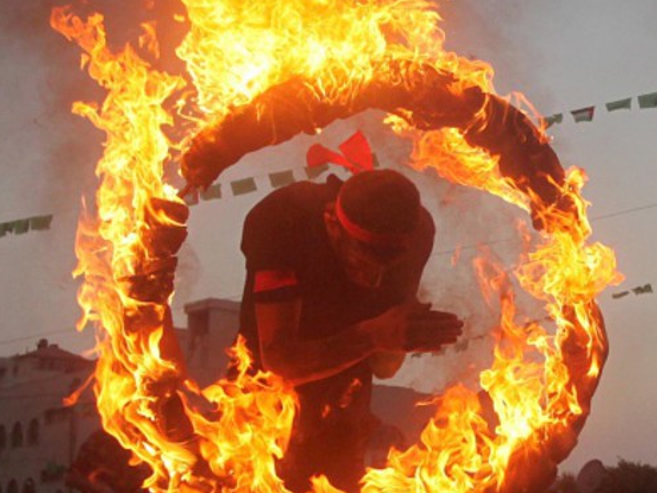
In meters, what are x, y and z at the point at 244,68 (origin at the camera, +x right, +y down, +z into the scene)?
(-0.40, -0.84, 5.73)

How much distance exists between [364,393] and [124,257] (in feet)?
4.15

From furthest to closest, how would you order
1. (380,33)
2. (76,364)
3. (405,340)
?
1. (76,364)
2. (380,33)
3. (405,340)

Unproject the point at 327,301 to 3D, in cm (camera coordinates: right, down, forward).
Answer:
(-1, 25, 543)

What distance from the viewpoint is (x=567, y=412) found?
525 cm

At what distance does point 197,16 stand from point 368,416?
2118 mm

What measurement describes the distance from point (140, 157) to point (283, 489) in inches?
62.0

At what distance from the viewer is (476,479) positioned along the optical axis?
17.2 ft

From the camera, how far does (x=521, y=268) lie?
18.8ft

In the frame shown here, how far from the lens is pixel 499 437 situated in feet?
17.5

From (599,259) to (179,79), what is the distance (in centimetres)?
216

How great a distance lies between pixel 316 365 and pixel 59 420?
56.5m

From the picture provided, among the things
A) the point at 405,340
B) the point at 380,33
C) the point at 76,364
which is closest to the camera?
the point at 405,340

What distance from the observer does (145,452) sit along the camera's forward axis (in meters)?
5.01

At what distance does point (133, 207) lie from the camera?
5.22 meters

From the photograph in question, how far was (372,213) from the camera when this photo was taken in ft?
16.4

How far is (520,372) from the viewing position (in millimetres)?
5597

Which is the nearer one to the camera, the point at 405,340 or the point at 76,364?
the point at 405,340

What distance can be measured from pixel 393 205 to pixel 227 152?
2.63 feet

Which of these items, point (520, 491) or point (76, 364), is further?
point (76, 364)

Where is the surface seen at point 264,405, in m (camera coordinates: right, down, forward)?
(-0.28, 0.70, 5.30)

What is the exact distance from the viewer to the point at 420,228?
564cm

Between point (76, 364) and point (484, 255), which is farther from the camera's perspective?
point (76, 364)
